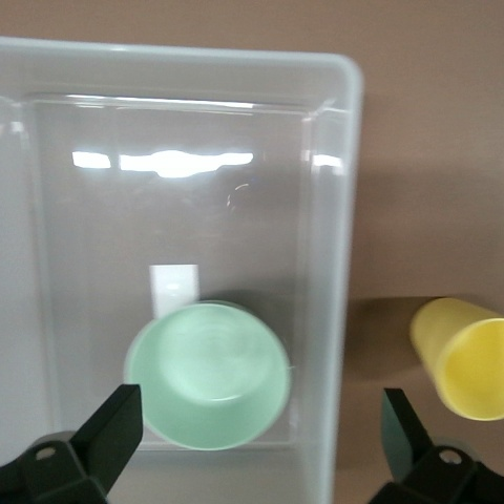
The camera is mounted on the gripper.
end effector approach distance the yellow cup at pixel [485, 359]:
6.6 in
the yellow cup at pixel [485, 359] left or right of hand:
Right
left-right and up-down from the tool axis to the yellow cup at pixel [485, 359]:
Right: 6.8 in; down: 1.5 in
